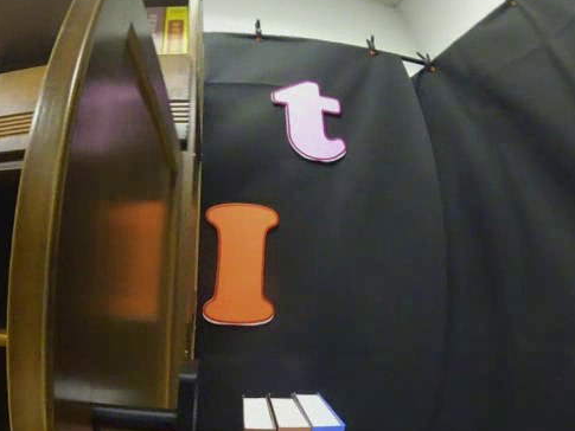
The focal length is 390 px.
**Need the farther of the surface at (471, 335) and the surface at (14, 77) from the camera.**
The surface at (471, 335).

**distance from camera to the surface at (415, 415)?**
85.4 cm.

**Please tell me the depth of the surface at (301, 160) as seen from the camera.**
100.1 cm.

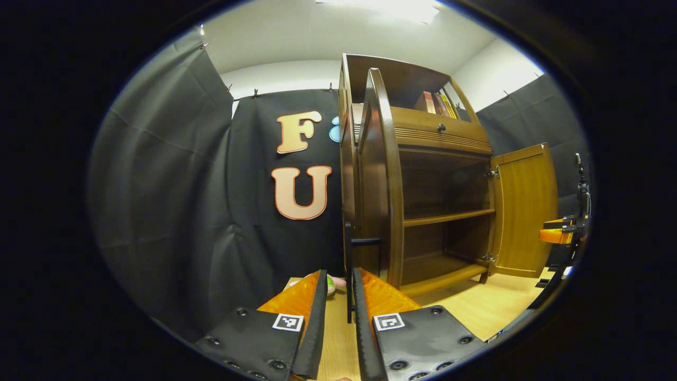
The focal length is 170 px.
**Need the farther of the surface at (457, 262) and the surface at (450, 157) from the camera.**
The surface at (457, 262).

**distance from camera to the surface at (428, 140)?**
43.1 cm.

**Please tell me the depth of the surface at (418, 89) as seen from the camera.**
65.8 cm.

